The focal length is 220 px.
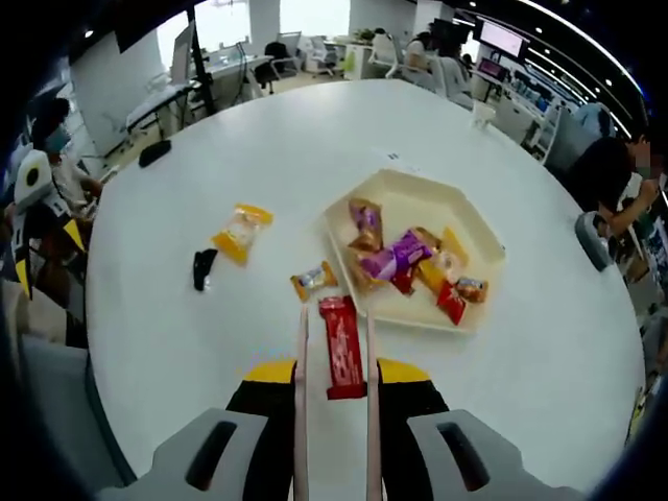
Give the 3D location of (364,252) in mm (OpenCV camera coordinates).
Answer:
(27, -6, 216)

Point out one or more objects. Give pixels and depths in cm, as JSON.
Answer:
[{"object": "red snack bar", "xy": [342, 346], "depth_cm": 17.7}, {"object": "white table", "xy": [188, 344], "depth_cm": 17.6}, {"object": "small wrapped candy", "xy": [313, 279], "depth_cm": 21.4}, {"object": "black packet", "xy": [203, 269], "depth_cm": 21.3}, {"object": "yellow packet", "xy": [239, 231], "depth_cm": 22.9}, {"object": "cream hexagonal tray", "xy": [475, 234], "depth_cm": 24.4}]

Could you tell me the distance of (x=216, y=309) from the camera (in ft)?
0.652

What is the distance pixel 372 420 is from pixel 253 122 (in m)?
0.549

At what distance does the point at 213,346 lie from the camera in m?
0.179

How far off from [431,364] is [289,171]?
0.311m

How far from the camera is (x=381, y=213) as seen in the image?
0.264 m

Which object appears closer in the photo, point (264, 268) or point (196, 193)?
point (264, 268)

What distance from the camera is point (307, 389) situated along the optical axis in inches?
6.55

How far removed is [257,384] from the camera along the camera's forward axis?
7.5cm

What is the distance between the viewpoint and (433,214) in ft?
0.888

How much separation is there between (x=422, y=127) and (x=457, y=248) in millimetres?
368

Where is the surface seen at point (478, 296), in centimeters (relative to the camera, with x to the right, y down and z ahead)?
(14.7, 4.1, 19.5)

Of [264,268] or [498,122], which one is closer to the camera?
[264,268]

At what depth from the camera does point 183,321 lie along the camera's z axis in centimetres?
18.8

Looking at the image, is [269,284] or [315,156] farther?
[315,156]

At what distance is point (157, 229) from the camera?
25.0 centimetres

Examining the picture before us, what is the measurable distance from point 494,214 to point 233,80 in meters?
2.503
